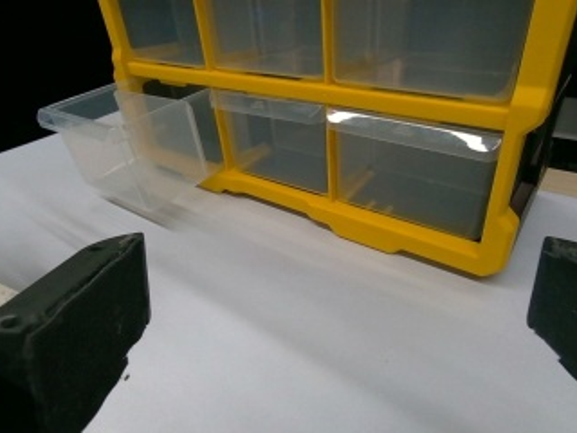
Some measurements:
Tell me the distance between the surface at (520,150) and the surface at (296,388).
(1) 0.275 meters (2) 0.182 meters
2

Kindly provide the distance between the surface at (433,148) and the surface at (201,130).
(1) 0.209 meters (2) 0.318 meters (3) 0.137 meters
1

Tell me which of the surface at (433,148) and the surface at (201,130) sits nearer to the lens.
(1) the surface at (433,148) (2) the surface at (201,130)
1

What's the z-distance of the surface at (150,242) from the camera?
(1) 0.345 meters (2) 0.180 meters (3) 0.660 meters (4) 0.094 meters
1

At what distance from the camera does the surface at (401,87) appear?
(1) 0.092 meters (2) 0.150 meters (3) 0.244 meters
3

